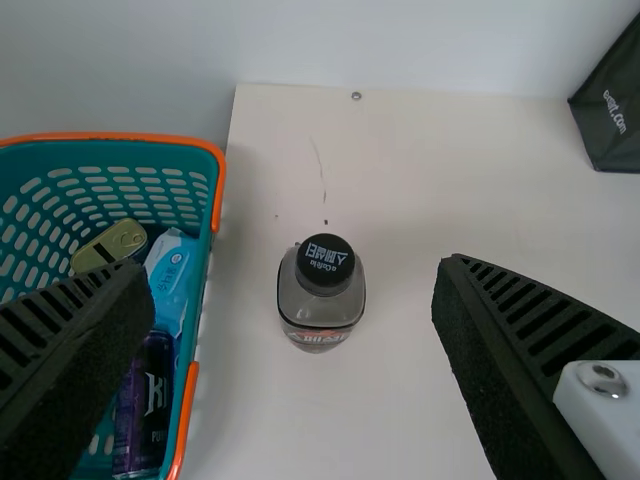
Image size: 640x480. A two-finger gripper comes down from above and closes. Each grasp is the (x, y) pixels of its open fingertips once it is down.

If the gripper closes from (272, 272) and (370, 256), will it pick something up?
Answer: Yes

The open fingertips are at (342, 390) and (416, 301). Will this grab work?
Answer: No

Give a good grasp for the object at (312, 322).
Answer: [[271, 312], [352, 241]]

